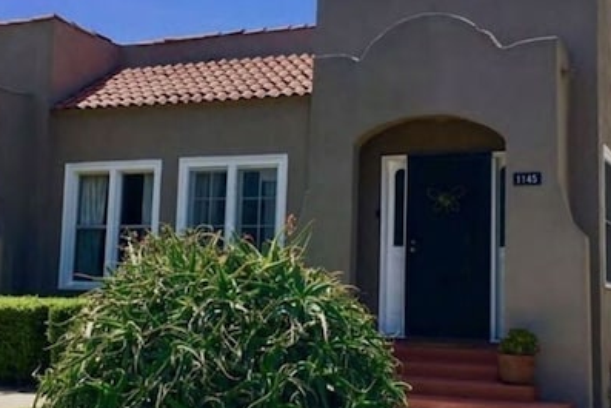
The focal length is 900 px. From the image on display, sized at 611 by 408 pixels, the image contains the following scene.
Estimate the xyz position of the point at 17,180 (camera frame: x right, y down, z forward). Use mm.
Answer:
(-4629, -370, 14206)

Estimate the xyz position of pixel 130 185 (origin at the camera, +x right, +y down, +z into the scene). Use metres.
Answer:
(-2.81, -0.30, 14.22)

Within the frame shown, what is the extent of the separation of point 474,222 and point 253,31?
18.5 ft

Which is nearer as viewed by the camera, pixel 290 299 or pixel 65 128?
pixel 290 299

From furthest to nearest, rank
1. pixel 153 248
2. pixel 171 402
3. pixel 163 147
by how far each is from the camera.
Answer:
pixel 163 147, pixel 153 248, pixel 171 402

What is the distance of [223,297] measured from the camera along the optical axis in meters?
6.13

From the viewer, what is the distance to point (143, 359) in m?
5.92

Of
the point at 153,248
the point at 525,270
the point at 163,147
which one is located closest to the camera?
the point at 153,248

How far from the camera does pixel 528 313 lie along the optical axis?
1077 centimetres

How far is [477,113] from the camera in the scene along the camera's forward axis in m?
11.4

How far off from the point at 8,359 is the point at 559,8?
8.65 metres

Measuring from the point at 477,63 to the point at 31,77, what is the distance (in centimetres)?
754

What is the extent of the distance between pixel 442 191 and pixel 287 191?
7.28ft

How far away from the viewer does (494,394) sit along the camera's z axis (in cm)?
1040

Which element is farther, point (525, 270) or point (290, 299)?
point (525, 270)

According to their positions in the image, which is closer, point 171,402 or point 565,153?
point 171,402

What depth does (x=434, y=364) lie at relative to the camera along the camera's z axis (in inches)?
441

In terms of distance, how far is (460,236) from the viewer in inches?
487

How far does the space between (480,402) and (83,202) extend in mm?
7406

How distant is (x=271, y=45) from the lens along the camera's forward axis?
608 inches

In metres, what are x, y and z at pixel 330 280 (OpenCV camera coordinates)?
(0.18, 0.56, 6.60)

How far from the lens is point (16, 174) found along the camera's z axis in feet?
46.5

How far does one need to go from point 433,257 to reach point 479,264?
633 mm
